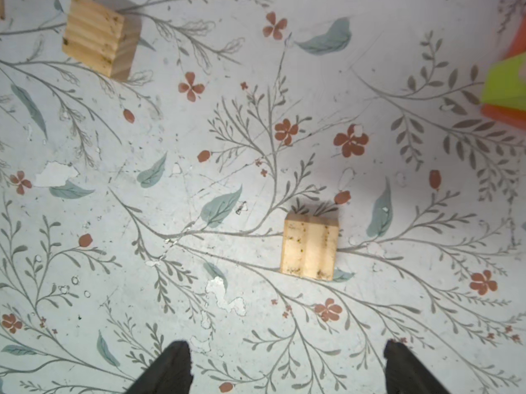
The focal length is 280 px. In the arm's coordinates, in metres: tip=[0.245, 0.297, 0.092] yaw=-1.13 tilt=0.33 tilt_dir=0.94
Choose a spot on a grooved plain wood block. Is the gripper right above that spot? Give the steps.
Grooved plain wood block: pixel (311, 232)
Spot straight below the gripper: (303, 275)
Error right in the picture ≈ 0.004 m
Error up in the picture ≈ 0.023 m
Picture right, in the arm's axes = (cos(yaw), sin(yaw)) = (cos(-1.13), sin(-1.13)) = (0.427, -0.904)
Picture up, in the arm's axes = (-sin(yaw), cos(yaw)) = (0.904, 0.427)
Move = error right · picture right + error up · picture up = 0.004 · (0.427, -0.904) + 0.023 · (0.904, 0.427) = (0.023, 0.006) m
Target = tip + move = (0.245, 0.297) + (0.023, 0.006) = (0.268, 0.303) m
Length of the move = √(0.023² + 0.006²) = 0.024 m
Lined up (within 0.02 m)? 0.024 ≥ 0.02, so no
